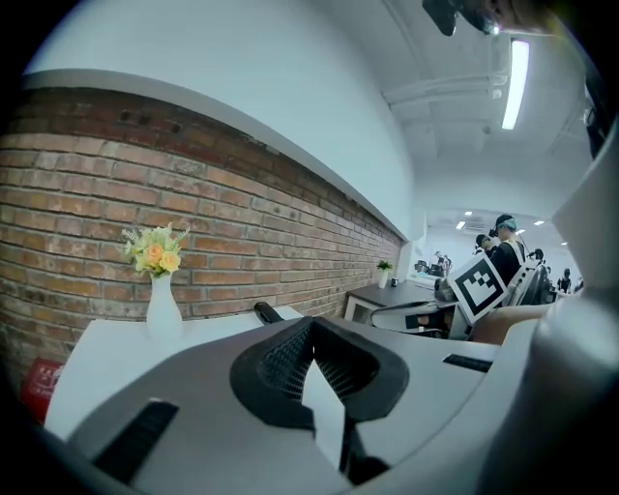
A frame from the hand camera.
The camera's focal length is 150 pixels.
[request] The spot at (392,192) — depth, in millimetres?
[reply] About 1221 millimetres.
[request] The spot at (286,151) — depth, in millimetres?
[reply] About 500 millimetres.
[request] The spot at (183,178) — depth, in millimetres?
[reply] About 333 millimetres.
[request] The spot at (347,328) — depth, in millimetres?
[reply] About 89 millimetres.
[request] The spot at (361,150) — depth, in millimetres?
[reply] About 748 millimetres.
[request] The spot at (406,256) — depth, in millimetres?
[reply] About 2235 millimetres.
